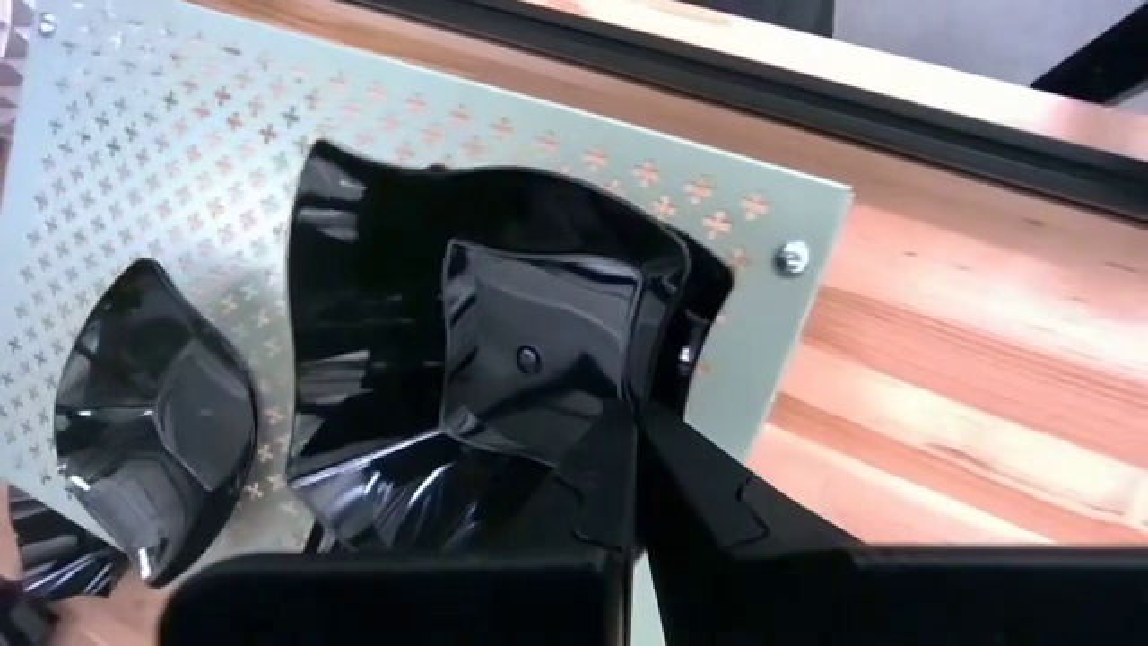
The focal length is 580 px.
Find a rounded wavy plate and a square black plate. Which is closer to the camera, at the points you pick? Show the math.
Rounded wavy plate: pixel (155, 422), depth ~ 19.6 cm
Square black plate: pixel (537, 350), depth ~ 12.9 cm
Comparison: 12.9 < 19.6
Closer to the camera: square black plate
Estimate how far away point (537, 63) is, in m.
0.31
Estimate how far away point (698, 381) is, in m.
0.17
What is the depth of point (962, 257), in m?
0.26
